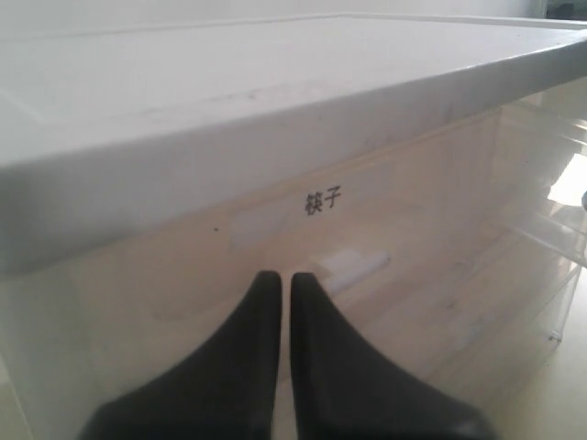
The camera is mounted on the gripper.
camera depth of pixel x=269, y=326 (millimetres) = 87
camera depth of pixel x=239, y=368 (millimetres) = 69
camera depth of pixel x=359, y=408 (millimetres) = 57
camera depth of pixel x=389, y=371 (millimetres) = 70
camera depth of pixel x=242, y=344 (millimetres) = 78
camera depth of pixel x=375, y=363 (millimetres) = 73
